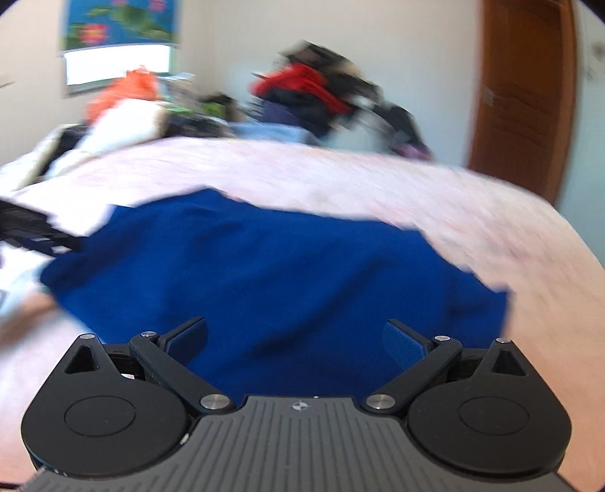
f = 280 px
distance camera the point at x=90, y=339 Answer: 7.3 centimetres
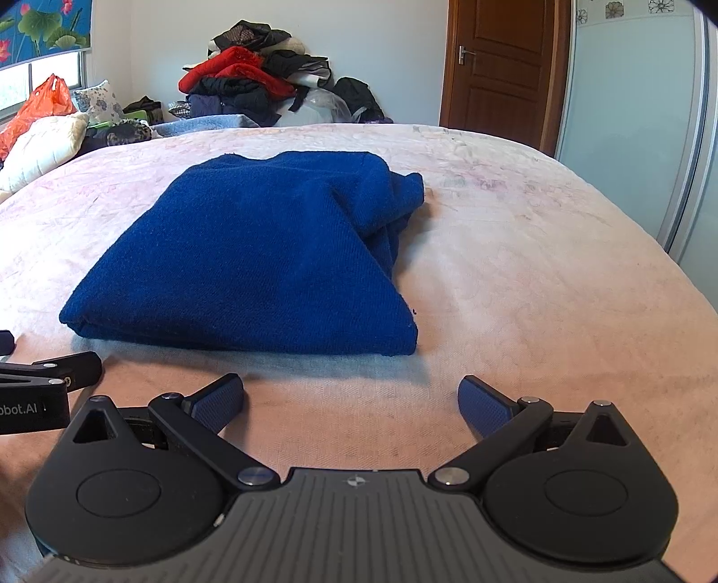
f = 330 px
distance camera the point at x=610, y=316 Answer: 18.5 centimetres
